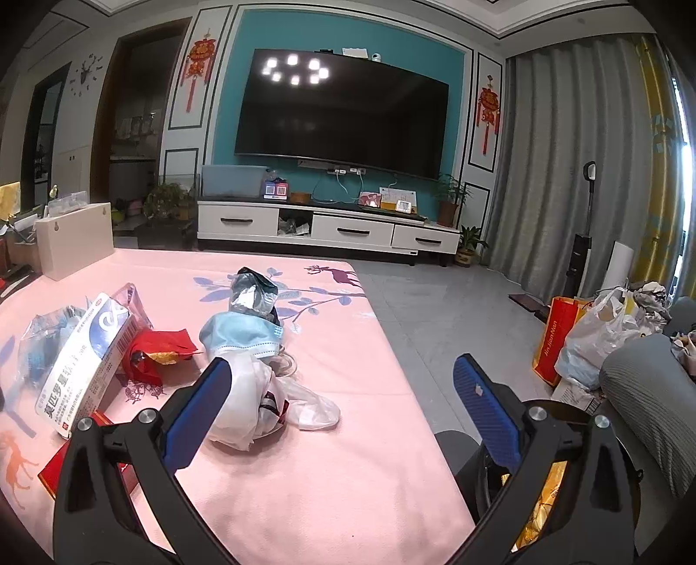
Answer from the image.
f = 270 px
Depth estimate for the mask, please.
Answer:
From the look of it, the mask is 0.211m from the camera.
Give me the range from the camera to the surface at (506, 410).
Answer:
The estimated depth of the surface at (506, 410) from the camera is 0.066m.
How far is the red wrapper located at (152, 352) from where the picture was taken?
Answer:
Seen from the camera, the red wrapper located at (152, 352) lies at a depth of 0.169m.
Give me the range from the camera to the white bag located at (257, 404).
Answer:
The camera sees the white bag located at (257, 404) at a depth of 0.143m.
Distance of the grey floor located at (457, 313) from the lens?
Answer:
In this image, the depth of the grey floor located at (457, 313) is roughly 1.384m.
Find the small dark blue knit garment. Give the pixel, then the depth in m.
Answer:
This image doesn't seem to have a small dark blue knit garment in it.
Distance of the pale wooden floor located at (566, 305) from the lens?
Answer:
The camera can't see the pale wooden floor from here.
